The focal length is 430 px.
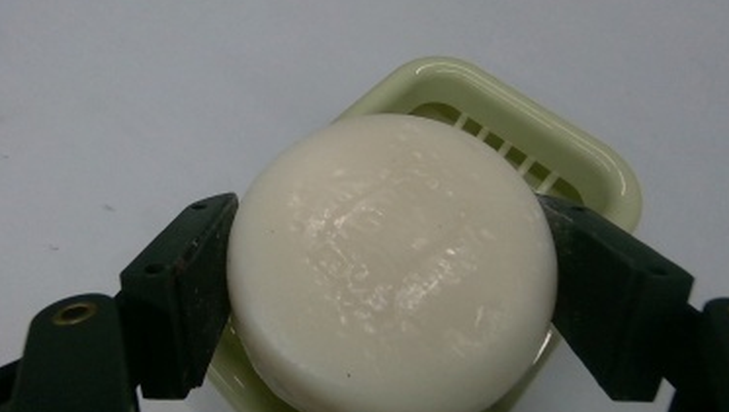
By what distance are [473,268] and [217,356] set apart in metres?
0.055

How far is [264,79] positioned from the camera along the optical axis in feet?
0.595

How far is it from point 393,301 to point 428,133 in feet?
0.118

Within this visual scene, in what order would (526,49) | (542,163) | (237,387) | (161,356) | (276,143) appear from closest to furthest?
(161,356), (237,387), (542,163), (276,143), (526,49)

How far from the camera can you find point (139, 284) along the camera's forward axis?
0.209ft

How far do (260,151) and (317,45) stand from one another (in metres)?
0.060

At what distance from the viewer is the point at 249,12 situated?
20.1cm

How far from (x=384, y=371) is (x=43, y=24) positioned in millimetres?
235

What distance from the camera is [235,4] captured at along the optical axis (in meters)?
0.203

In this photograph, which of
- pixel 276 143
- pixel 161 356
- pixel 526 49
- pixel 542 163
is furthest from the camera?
pixel 526 49

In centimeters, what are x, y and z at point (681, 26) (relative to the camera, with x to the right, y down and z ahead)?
(14.3, -8.1, 19.7)

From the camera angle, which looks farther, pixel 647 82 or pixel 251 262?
pixel 647 82

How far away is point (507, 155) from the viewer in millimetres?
144

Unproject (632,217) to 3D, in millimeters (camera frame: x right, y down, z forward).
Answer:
(72, 3, 118)

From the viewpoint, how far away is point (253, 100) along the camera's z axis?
6.93 inches

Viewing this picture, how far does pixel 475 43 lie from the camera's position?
0.627 feet

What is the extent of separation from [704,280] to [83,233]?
21.3 centimetres

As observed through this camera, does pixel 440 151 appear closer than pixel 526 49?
Yes

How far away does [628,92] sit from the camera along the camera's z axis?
7.05 inches

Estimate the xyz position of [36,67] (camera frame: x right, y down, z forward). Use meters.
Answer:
(-0.148, -0.063, 0.185)

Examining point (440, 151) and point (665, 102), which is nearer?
point (440, 151)

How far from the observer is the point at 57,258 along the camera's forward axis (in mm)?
143

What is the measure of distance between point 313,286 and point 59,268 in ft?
0.392
